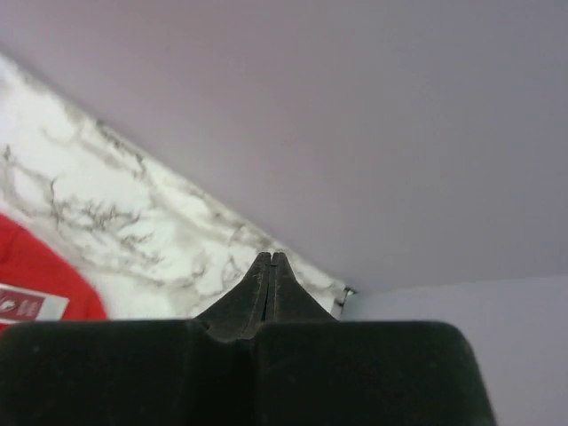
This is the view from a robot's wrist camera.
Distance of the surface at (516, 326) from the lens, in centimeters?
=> Its depth is about 36.9 cm.
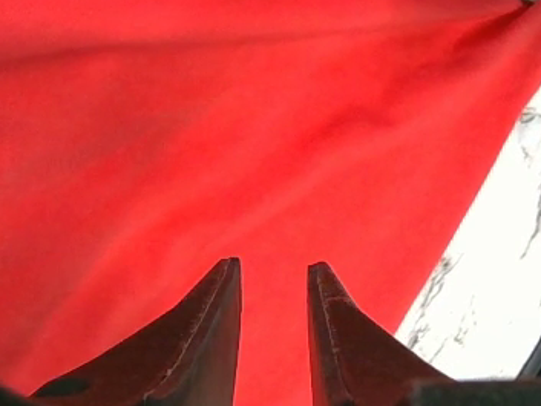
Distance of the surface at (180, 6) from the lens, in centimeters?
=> Its depth is about 18.0 cm.
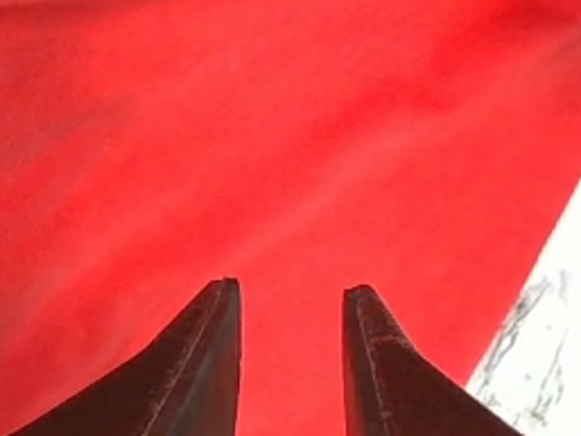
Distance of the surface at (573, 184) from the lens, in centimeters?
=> Its depth is about 28.0 cm.
